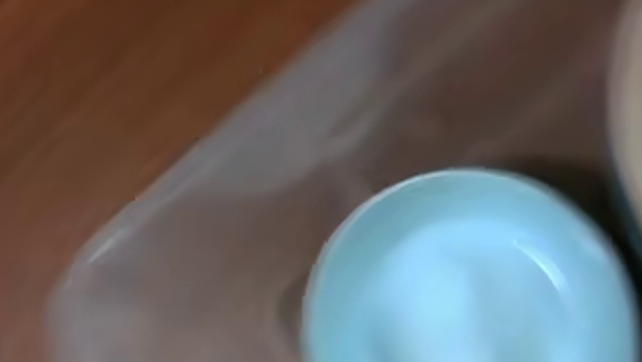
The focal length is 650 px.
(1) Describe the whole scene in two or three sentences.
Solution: A light blue round container, which looks like a bowl or cup, sits on a clear plastic sheet or tray over a reddish-brown wooden surface. Part of a pale, cream-colored object shows at the right edge. The image is quite blurry.
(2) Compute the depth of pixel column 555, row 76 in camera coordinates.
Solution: 30.3 cm.
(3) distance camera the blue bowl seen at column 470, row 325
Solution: 26.9 cm.
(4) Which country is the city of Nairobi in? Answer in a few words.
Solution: Kenya
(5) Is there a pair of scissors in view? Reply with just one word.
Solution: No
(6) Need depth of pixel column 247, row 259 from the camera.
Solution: 32.7 cm.
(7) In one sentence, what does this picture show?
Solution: It is a blurry close-up of a light blue, bowl-like container on see-through plastic over a brown wood-look surface.
